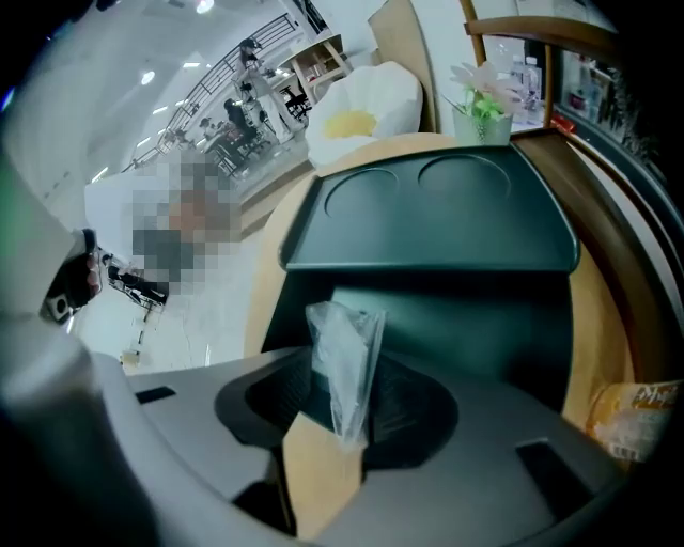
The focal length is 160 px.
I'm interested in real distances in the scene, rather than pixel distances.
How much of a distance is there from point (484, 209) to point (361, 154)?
12.98 inches

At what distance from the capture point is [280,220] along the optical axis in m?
0.349

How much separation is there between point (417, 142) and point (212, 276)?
84.87 inches

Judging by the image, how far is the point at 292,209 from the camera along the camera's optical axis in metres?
0.339

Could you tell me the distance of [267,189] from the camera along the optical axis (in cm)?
145.2

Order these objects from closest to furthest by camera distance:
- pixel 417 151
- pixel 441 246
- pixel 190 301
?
pixel 441 246, pixel 417 151, pixel 190 301

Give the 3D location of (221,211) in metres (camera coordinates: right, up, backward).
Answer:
(-1.640, 0.829, -1.891)

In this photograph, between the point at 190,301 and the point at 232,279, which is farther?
the point at 190,301

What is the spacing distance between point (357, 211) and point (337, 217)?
0.071ft

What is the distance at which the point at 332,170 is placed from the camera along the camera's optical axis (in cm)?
34.3

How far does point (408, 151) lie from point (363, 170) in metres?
0.183

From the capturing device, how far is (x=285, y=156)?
148.9cm

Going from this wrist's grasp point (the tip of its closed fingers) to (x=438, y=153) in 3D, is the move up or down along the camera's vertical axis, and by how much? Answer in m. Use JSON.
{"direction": "up", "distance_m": 0.176}

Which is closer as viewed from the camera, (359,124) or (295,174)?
(359,124)

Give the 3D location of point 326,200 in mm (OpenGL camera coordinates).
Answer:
(-15, 80, -176)

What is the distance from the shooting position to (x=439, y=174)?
4.83 inches

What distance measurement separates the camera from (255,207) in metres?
1.506

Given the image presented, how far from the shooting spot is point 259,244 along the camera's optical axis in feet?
4.404

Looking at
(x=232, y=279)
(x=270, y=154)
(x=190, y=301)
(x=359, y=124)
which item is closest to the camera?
(x=359, y=124)

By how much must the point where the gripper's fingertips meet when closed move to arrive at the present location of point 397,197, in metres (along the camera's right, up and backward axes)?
(0.058, 0.118, -0.025)

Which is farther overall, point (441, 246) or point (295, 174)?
point (295, 174)

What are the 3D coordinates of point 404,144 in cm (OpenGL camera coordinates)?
(13.7, 26.5, -27.7)

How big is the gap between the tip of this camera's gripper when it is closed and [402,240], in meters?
0.092

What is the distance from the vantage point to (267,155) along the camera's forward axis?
2.008 meters

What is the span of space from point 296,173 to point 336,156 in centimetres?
69.5

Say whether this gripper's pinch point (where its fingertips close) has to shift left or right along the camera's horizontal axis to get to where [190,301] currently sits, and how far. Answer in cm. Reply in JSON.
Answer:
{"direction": "left", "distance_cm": 198.3}

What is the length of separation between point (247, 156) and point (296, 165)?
2396 mm
